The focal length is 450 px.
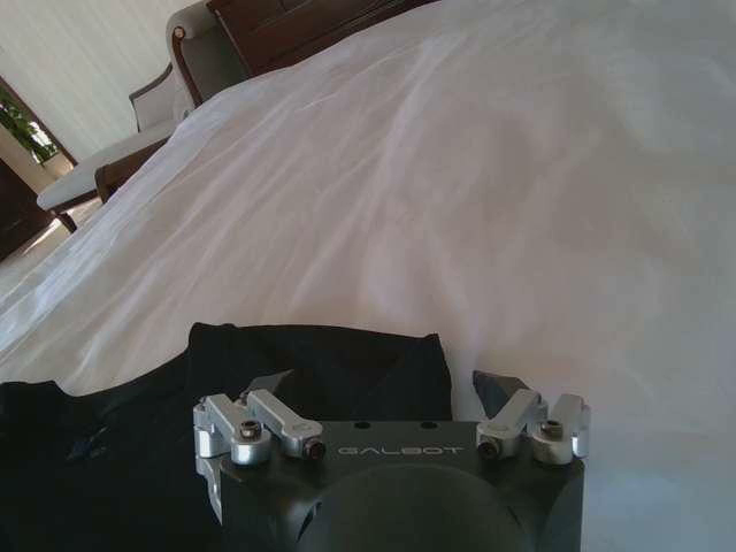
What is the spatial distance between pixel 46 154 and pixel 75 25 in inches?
77.24

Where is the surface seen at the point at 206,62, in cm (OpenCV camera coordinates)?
(-90.1, -125.8, 257.6)

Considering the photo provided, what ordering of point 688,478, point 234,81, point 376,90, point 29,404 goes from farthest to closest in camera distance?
1. point 234,81
2. point 376,90
3. point 29,404
4. point 688,478

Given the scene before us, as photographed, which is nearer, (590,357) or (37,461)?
(590,357)

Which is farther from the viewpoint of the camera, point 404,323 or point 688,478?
point 404,323

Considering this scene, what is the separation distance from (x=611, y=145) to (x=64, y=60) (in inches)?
162.94

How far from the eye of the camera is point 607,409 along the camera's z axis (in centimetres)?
17.7

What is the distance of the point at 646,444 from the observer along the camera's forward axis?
16.3cm

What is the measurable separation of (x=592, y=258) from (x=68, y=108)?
4.374m

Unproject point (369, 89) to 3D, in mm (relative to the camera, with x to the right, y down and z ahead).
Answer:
(10, -269, 630)

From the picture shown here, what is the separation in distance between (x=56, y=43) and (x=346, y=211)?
156.22 inches

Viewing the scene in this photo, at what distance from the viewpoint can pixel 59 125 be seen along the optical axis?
12.109ft

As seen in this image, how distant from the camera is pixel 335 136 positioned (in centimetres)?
54.2

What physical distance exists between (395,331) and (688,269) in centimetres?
14.5

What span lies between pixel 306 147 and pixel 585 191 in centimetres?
36.5

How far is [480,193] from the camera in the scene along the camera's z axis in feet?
1.028

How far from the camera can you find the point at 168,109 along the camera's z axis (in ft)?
10.598

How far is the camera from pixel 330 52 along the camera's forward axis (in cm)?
97.2

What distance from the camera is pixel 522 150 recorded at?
330 millimetres

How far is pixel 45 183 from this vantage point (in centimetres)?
447.7

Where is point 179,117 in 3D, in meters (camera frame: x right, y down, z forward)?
(-1.157, -1.031, 2.831)

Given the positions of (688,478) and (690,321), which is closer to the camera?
(688,478)

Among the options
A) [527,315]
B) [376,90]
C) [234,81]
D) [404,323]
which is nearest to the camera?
[527,315]
